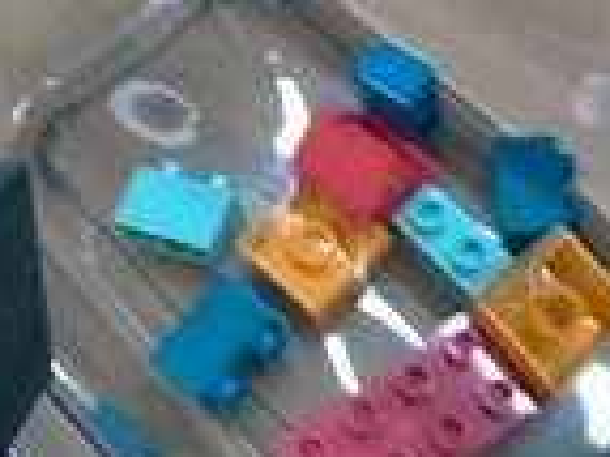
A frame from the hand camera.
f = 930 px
Report the depth value at point (471, 215). (in m) Number only. 0.279
What distance is point (560, 228) from the camera at? (in m) Number only. 0.252
Say the depth of point (215, 177). (in m) Number only. 0.300
If I'm looking through this camera, how far away is point (287, 386)? (in m) Number only. 0.267
Let me check the distance from point (386, 96) to point (147, 185). (in m) Number only. 0.075
If you stretched a string from point (215, 177) straight to point (177, 450), how long would it be? (in m) Number only. 0.084
